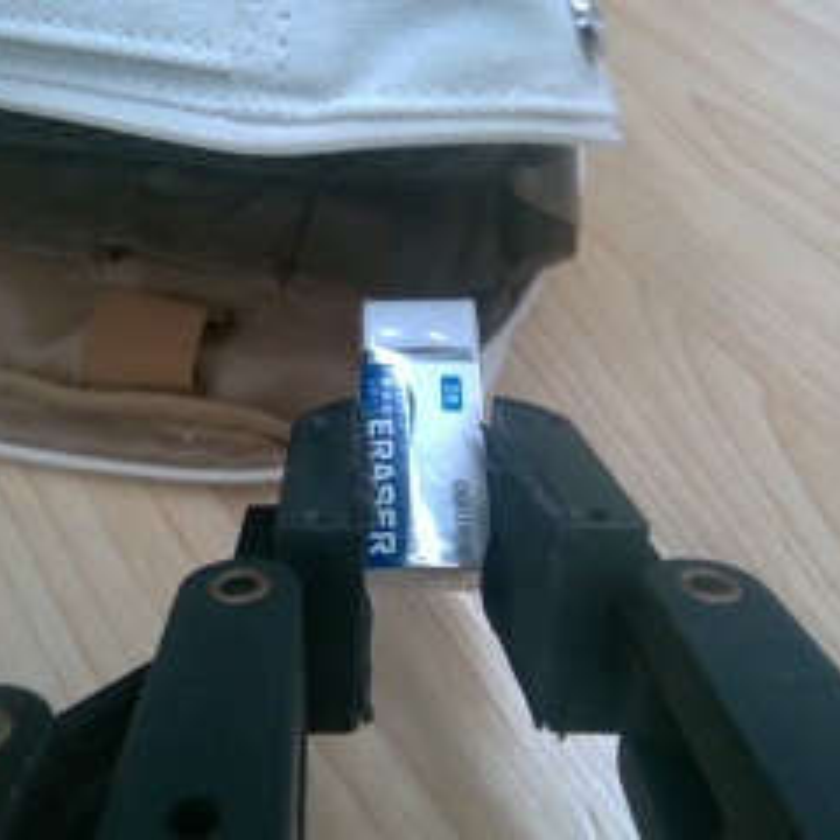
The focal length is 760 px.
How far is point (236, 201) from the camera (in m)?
0.182
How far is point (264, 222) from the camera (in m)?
0.179
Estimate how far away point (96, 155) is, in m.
0.192
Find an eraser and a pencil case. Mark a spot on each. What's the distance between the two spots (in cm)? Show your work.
Eraser: at (425, 449), depth ~ 9.3 cm
Pencil case: at (54, 351), depth ~ 17.1 cm
Difference in the image plane ~ 7.9 cm
Depth difference = 17.1 - 9.3 = 7.8 cm
Distance = sqrt(difference in the image plane**2 + depth difference**2) = sqrt(7.9**2 + 7.8**2) = 11.1 cm
